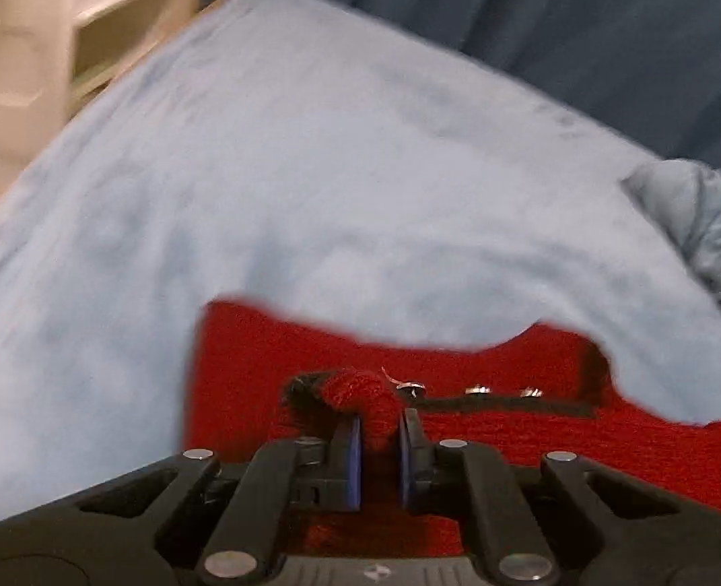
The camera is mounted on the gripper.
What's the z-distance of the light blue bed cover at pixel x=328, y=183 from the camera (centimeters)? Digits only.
47.9
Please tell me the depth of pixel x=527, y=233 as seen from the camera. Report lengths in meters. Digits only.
0.559
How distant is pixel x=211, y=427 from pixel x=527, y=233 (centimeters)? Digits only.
44.2
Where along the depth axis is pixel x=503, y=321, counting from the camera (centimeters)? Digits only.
42.7
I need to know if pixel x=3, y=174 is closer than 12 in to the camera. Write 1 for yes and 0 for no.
0
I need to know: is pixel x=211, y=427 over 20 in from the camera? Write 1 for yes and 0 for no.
0
